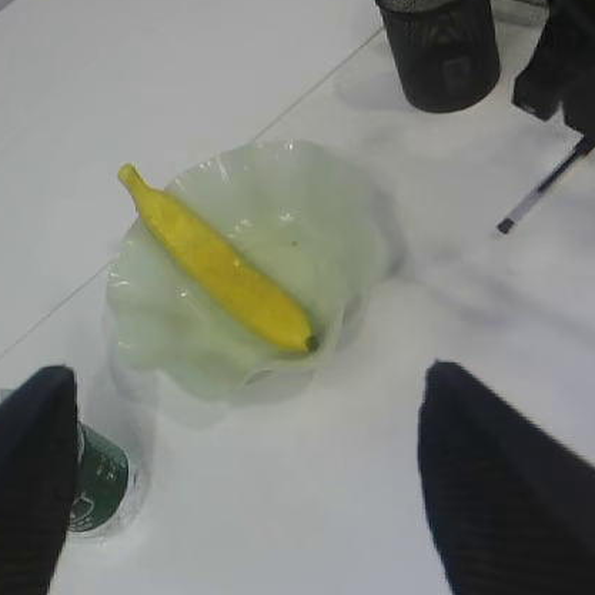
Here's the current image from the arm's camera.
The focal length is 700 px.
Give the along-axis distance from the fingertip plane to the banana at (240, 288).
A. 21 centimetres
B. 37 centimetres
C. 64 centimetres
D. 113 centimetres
B
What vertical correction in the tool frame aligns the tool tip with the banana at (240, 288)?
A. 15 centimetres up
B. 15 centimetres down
B
